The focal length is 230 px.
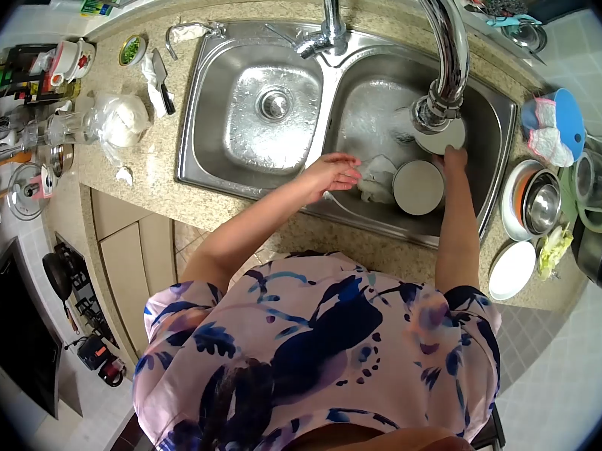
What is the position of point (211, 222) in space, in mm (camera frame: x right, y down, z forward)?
(-220, -8, 542)

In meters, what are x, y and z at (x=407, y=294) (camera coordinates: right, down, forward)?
(0.121, 0.079, 0.236)

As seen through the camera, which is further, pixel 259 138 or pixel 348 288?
pixel 259 138

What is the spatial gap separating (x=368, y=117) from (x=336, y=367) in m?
0.610

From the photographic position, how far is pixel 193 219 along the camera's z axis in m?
0.551

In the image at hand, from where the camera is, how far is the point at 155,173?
0.525m

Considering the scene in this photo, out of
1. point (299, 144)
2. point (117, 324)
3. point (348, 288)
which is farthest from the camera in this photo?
point (117, 324)

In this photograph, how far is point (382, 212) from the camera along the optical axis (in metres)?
0.593

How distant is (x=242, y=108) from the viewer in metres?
0.601

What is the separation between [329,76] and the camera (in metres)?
0.413

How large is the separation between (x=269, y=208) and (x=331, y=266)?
143 mm

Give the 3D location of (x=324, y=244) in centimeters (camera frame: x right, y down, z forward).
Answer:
(5.2, 4.2, 51.0)

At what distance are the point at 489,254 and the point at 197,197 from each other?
2.472 ft

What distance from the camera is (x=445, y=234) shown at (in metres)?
0.380

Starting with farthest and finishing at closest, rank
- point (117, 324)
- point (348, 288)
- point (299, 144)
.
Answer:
point (117, 324) > point (299, 144) > point (348, 288)

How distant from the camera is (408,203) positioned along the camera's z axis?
569mm

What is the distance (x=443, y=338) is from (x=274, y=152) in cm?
59.8

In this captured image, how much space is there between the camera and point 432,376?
159 millimetres

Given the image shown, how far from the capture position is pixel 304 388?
0.525 ft

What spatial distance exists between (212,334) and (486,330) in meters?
0.293

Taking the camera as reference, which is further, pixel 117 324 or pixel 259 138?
pixel 117 324

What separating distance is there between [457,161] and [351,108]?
32.2 cm
